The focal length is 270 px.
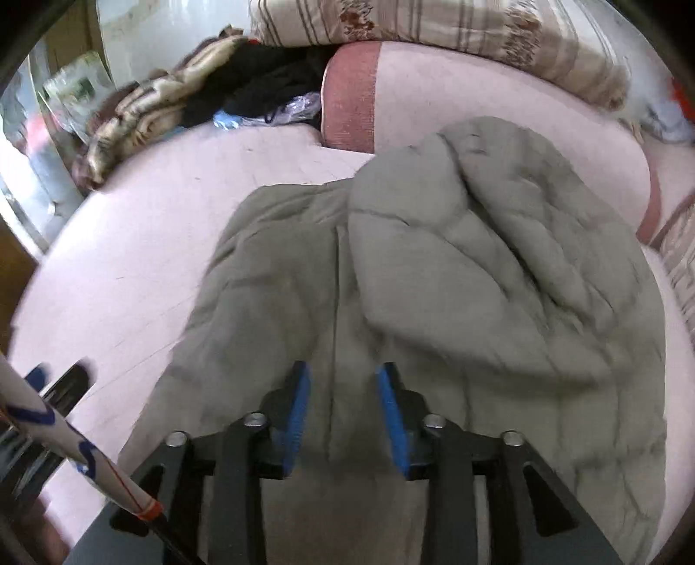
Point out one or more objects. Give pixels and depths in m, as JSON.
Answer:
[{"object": "grey-olive padded jacket", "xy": [456, 270], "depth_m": 0.118}]

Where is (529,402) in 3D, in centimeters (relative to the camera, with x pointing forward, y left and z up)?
(11.4, -10.3, -5.7)

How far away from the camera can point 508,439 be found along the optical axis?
0.06 m

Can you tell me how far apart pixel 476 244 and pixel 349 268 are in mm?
71

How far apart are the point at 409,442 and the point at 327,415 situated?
58 mm

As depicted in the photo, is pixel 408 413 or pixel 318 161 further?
pixel 318 161

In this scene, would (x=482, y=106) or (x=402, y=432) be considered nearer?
(x=402, y=432)

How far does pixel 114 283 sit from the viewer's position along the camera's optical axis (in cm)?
23.7

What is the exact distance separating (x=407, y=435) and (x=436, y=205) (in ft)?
0.38

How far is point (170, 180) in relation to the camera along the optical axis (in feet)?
1.14

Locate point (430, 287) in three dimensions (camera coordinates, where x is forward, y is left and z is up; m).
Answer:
(0.119, -0.040, 0.005)

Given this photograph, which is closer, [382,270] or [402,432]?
[402,432]

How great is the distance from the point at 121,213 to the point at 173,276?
0.24m

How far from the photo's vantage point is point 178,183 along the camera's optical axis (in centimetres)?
33.8

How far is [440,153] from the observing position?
0.15 meters

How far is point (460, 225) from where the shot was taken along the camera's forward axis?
124mm

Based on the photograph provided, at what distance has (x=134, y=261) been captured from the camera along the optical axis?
25.5 centimetres

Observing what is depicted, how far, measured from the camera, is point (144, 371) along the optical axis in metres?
0.18
